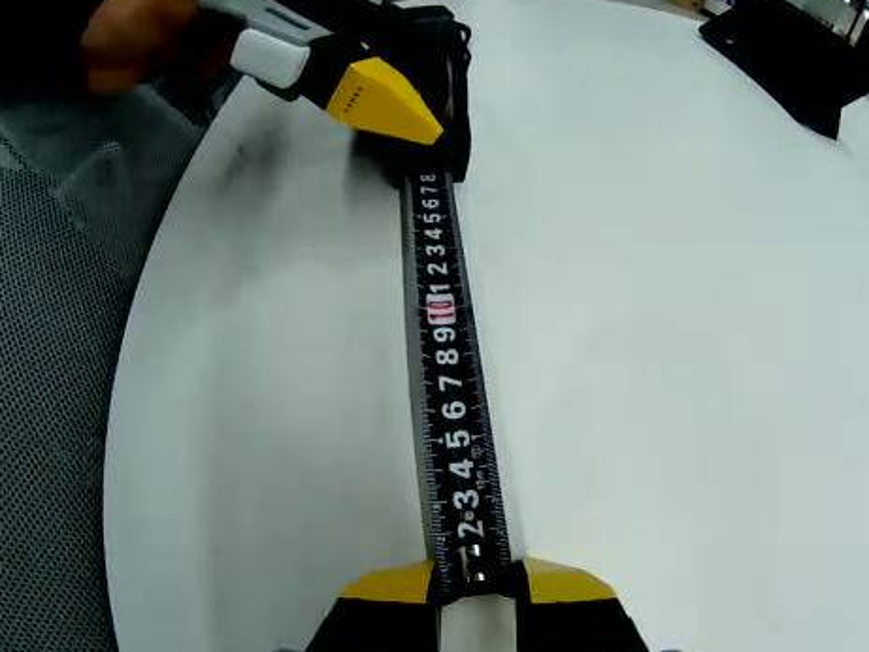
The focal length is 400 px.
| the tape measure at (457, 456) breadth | 2.5 cm |
